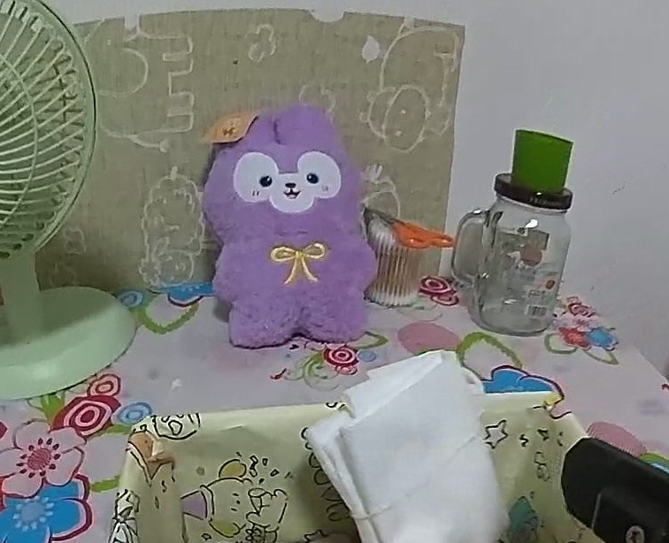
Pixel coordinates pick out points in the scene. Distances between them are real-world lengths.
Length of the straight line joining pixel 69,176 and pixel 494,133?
42.9cm
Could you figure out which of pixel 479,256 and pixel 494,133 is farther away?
pixel 494,133
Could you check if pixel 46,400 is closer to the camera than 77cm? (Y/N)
Y
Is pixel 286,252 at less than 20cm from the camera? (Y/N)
N
